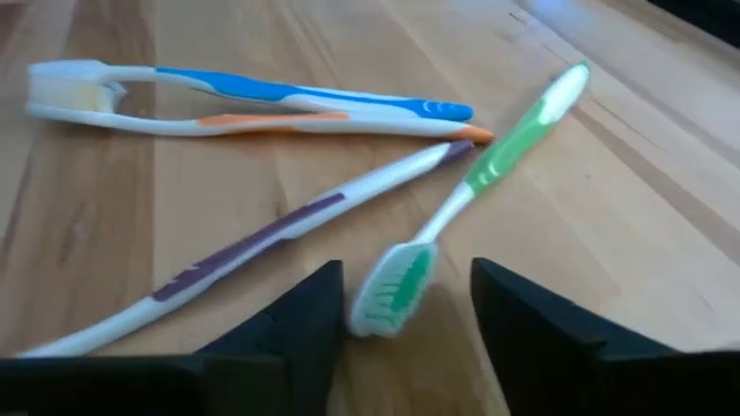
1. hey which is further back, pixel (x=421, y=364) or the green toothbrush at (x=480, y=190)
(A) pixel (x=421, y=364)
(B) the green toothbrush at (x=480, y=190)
(B)
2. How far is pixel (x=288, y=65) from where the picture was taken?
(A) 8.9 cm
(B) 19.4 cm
(B)
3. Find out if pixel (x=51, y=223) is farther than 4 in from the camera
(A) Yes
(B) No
(A)
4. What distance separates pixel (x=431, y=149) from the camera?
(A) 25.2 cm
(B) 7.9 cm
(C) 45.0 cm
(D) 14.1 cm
(D)
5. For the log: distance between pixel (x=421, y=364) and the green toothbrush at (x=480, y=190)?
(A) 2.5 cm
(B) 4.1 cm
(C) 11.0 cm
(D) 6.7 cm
(D)
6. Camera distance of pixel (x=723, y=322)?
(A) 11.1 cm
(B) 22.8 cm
(A)
